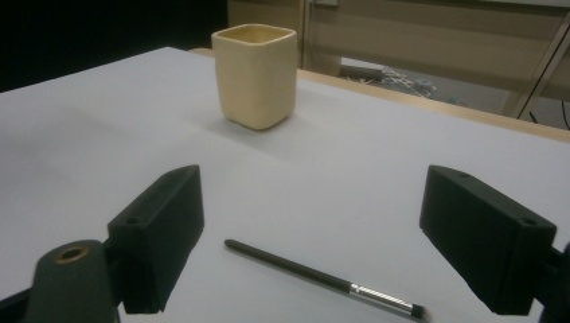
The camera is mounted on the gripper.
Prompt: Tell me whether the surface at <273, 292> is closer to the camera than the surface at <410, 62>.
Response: yes

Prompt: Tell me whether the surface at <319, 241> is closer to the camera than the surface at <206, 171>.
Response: yes

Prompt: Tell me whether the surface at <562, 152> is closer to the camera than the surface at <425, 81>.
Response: yes

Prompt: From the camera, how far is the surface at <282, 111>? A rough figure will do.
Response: The depth is 380 millimetres.

